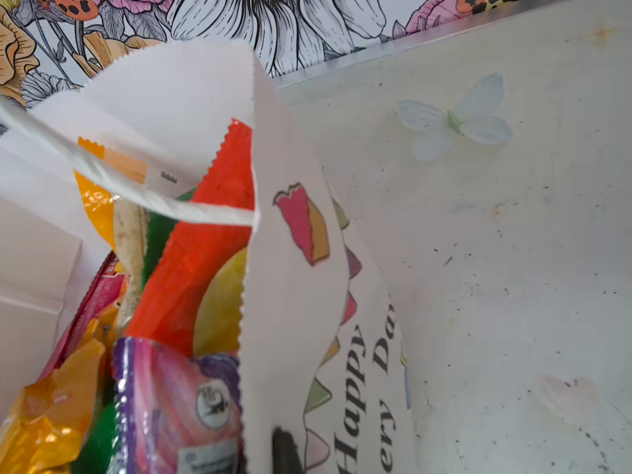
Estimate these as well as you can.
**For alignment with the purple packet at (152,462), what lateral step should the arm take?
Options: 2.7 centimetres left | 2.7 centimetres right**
2.7 centimetres left

